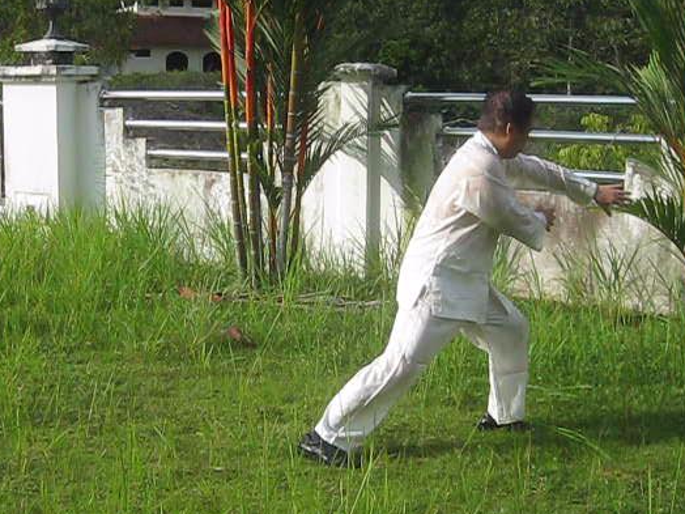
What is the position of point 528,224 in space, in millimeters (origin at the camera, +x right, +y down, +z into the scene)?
(770, -135, 5443)

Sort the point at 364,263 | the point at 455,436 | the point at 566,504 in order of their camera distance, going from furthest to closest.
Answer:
the point at 364,263 → the point at 455,436 → the point at 566,504

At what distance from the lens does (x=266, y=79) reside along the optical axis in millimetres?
8977

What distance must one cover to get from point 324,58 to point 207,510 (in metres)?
4.68

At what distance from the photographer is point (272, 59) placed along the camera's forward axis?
881 centimetres

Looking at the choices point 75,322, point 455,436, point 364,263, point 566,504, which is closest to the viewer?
point 566,504

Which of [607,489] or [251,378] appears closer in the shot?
[607,489]

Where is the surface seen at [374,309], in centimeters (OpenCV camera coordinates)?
(20, 32, 810)

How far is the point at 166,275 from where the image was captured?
8808 millimetres

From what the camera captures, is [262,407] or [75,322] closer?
[262,407]

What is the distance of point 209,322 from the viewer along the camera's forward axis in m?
7.45

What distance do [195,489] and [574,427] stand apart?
1.87 meters

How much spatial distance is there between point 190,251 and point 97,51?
1472cm

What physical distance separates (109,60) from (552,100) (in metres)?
16.9

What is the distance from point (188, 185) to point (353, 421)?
5.50 meters

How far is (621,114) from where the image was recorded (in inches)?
514

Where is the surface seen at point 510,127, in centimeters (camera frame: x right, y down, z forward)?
(70, -54, 550)

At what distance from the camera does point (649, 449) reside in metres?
5.62

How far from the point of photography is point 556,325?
282 inches

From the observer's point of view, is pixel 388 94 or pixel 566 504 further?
pixel 388 94

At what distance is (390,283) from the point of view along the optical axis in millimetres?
8649

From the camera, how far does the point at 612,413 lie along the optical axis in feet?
20.1

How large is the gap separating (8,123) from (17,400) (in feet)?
19.8
